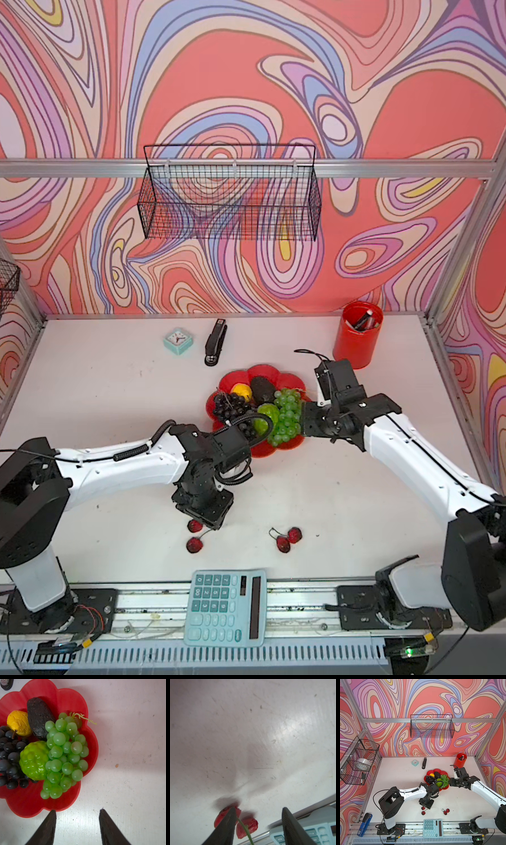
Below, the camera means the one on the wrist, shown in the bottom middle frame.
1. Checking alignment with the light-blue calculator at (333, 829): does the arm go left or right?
right
